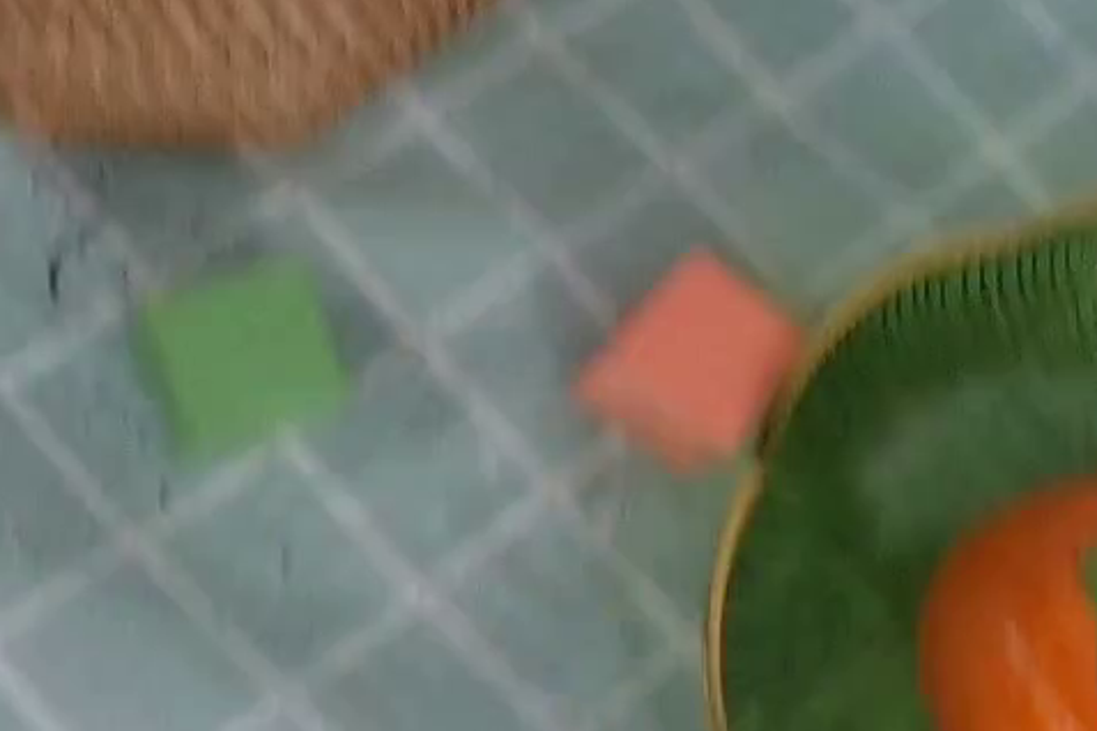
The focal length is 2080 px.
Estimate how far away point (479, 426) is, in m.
0.474
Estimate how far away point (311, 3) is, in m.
0.396
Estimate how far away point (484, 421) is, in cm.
47.5
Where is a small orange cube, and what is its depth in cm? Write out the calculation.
Location: (681, 380)
Opposite edges: (637, 444), (756, 292)
Apparent size = √((756 - 637)² + (444 - 292)²) = 193 px
Physical size ≈ 4.3 cm
Depth = focal length · physical size / apparent size = 2080 · 4.3 / 193 = 46.3 cm
